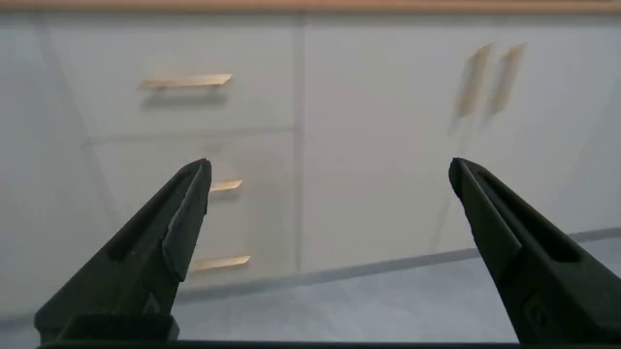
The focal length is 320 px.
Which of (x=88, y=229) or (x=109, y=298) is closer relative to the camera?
(x=109, y=298)

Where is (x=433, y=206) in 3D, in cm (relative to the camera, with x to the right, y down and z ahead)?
(36.7, 9.8, 92.1)

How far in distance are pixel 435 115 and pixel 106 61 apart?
0.678 m

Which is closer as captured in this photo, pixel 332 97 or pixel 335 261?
pixel 332 97

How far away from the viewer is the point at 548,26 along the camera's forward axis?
0.666m

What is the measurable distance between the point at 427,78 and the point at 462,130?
0.616 feet

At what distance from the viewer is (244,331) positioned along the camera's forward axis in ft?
2.783

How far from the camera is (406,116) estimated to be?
2.415 feet

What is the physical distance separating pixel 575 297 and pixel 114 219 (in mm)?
807

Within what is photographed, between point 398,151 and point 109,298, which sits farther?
point 398,151

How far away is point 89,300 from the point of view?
0.219 feet

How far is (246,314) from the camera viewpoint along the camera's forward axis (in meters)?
0.884

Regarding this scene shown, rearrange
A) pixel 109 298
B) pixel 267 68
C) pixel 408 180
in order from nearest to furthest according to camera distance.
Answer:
pixel 109 298
pixel 267 68
pixel 408 180

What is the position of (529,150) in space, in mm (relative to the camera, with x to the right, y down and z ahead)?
(617, -63, 871)

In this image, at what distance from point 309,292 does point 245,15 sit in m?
0.756

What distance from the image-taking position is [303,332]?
0.850 m

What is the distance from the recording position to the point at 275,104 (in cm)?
64.6

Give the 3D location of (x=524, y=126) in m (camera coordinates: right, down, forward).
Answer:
(0.567, -0.123, 0.818)

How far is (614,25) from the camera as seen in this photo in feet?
2.324

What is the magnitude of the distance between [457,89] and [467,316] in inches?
24.94

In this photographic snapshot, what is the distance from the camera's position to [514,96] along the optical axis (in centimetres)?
75.5

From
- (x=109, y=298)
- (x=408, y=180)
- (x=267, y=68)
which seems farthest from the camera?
(x=408, y=180)

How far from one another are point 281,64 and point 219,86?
12.6 centimetres
